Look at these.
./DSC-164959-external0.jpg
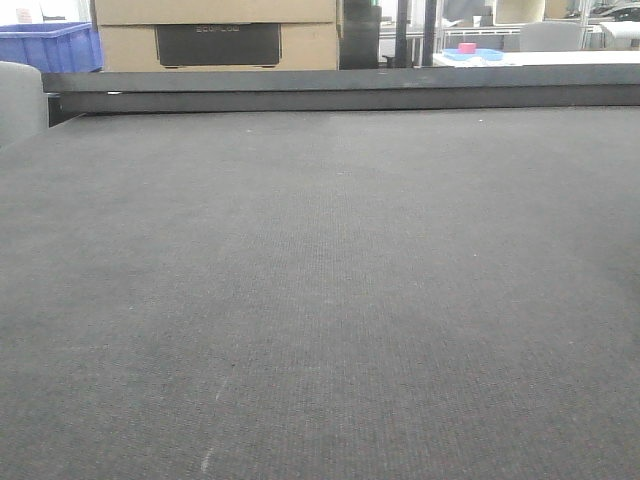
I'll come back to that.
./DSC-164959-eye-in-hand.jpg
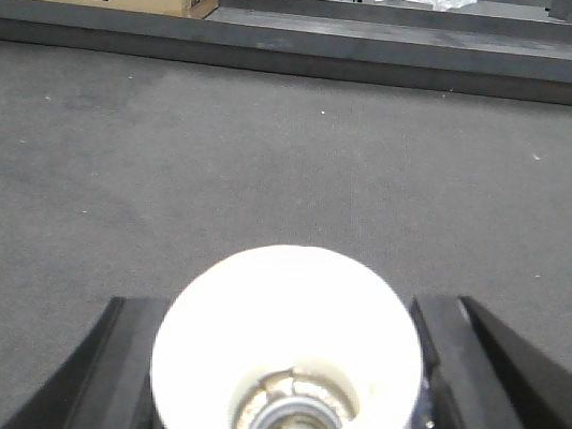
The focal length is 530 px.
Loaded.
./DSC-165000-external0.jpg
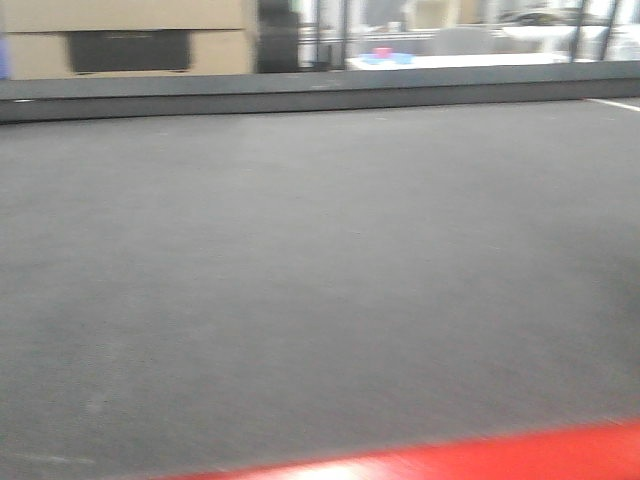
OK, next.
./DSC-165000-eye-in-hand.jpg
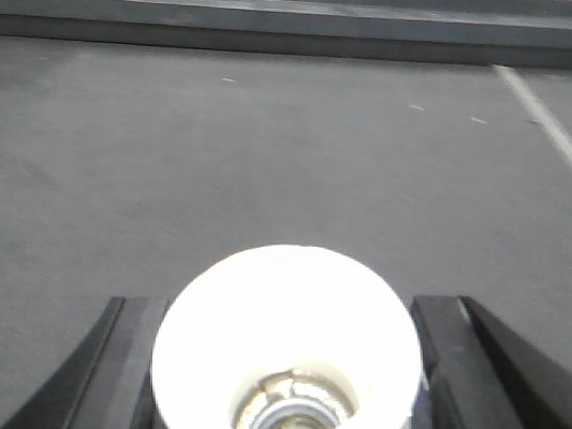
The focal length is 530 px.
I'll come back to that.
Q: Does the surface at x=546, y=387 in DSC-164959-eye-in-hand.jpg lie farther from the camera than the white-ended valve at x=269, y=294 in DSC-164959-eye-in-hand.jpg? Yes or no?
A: no
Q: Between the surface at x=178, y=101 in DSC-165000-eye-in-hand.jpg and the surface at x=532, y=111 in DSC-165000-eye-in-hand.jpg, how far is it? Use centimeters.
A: 58.4 centimetres
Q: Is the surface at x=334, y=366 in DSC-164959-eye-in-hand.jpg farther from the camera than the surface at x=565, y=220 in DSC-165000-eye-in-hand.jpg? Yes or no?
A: no
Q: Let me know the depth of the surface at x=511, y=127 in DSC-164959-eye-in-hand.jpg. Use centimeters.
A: 81.6 centimetres
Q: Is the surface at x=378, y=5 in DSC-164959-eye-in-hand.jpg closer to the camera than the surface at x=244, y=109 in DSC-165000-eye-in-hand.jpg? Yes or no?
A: no
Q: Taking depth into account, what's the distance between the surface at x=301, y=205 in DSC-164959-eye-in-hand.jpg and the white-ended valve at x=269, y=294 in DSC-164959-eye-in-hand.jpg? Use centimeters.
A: 52.5 centimetres
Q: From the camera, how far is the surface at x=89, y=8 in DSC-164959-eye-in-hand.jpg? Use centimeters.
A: 85.7 centimetres
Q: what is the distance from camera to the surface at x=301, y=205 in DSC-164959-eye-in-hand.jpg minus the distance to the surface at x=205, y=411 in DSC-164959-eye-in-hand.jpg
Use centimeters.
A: 54.6 centimetres
